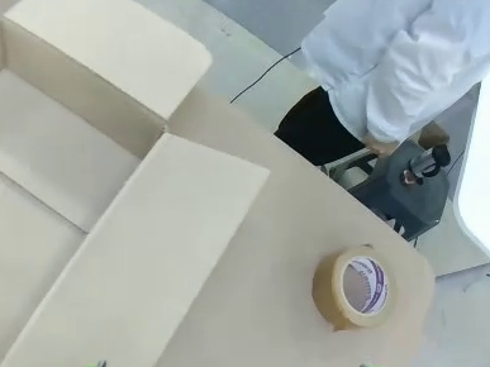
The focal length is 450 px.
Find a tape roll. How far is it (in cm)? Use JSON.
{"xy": [357, 273], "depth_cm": 63.6}
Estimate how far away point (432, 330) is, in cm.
179.1
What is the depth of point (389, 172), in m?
1.362
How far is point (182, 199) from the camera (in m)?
0.448
